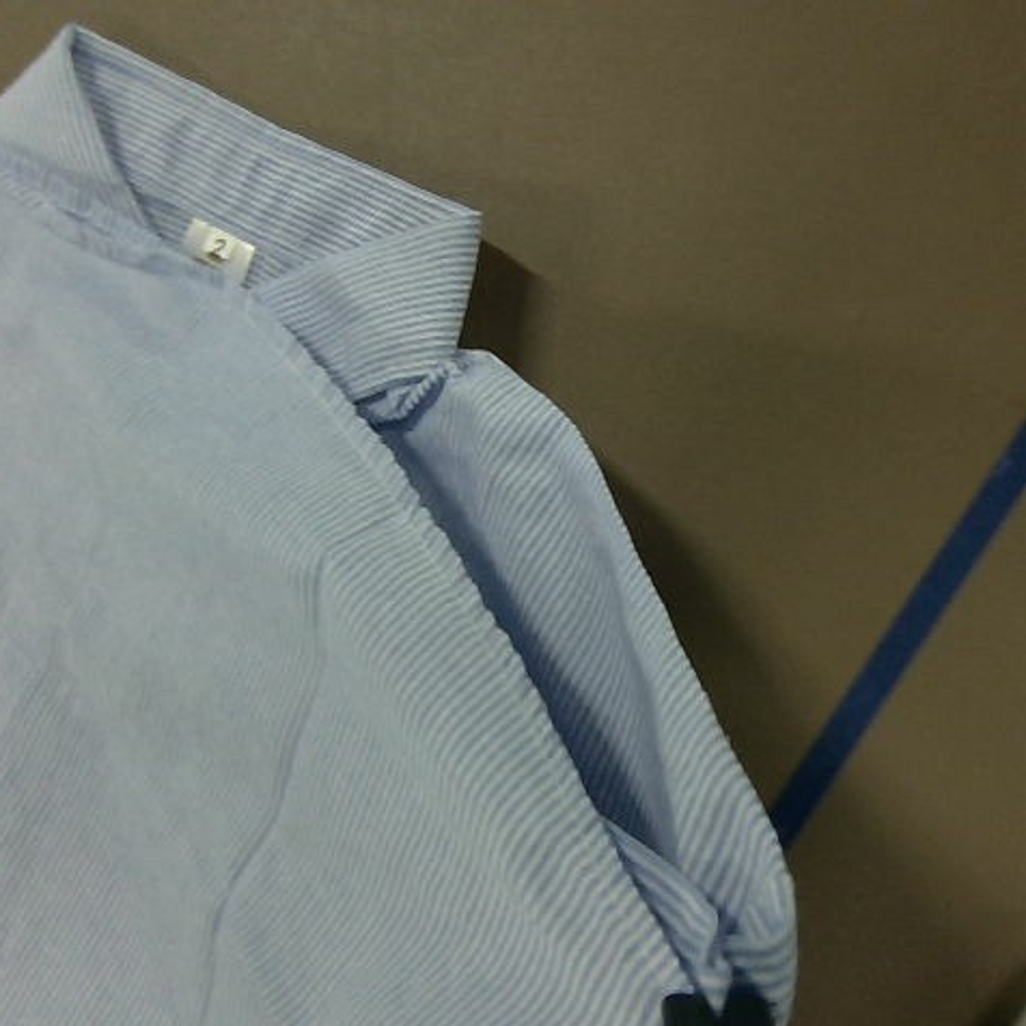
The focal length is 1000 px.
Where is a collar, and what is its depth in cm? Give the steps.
Location: (365, 257)
Edge pixels: (48, 47), (458, 337)
Apparent size = √((458 − 48)² + (337 − 47)²) = 502 px
Real size ≈ 14.5 cm
Distance from the camera = focal length × real size ÷ apparent size = 1000 × 14.5 ÷ 502 = 28.9 cm
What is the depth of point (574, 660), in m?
0.238
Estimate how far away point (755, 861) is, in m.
0.188
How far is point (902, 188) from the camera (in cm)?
27.2
